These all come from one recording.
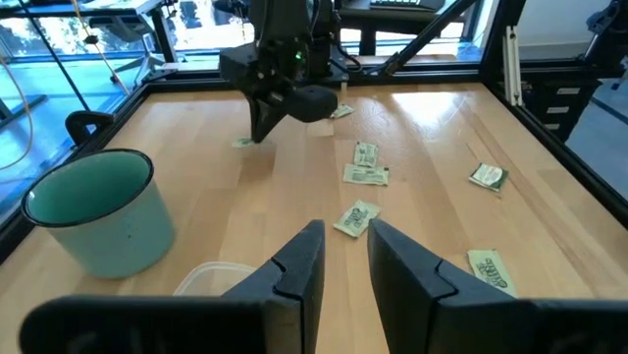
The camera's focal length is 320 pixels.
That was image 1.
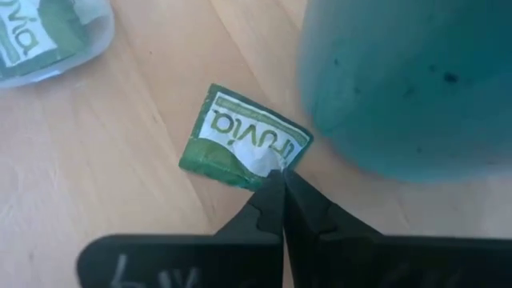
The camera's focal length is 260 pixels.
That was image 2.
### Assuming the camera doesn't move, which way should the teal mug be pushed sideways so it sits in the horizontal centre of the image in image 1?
Right.

